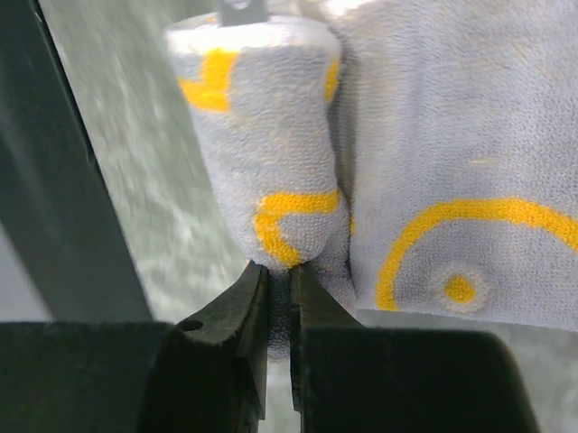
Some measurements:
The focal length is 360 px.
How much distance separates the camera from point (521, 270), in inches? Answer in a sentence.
From where the picture was taken, point (521, 270) is about 4.8 inches away.
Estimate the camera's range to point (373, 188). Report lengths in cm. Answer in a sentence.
The z-distance from the camera to point (373, 188) is 13.0 centimetres.
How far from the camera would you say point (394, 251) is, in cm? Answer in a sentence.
The estimated depth of point (394, 251) from the camera is 13.6 centimetres.
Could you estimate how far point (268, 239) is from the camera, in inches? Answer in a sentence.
Point (268, 239) sits 4.7 inches from the camera.
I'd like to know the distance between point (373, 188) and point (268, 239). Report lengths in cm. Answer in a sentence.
Between point (373, 188) and point (268, 239), the distance is 4.3 centimetres.
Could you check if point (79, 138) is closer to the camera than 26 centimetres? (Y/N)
Y.
